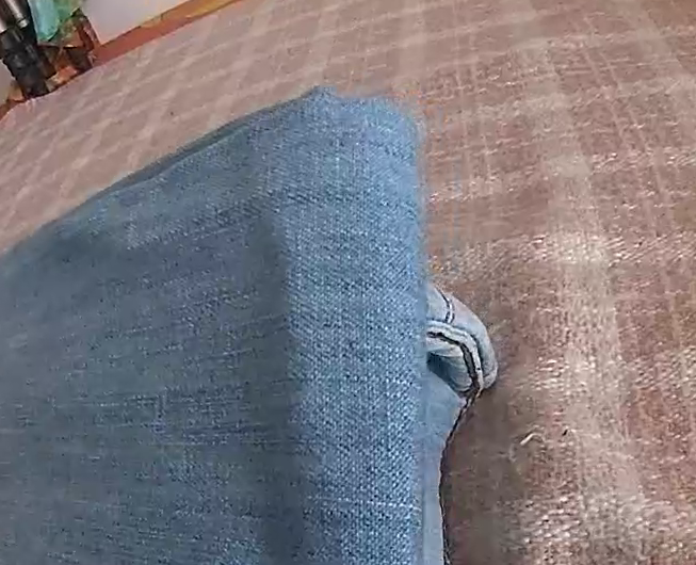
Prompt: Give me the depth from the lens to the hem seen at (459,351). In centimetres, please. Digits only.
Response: 13.5

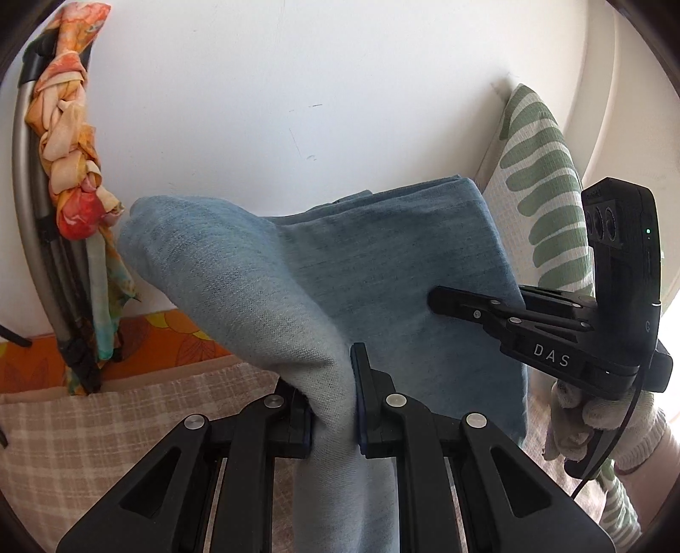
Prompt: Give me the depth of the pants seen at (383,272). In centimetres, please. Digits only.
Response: 17.1

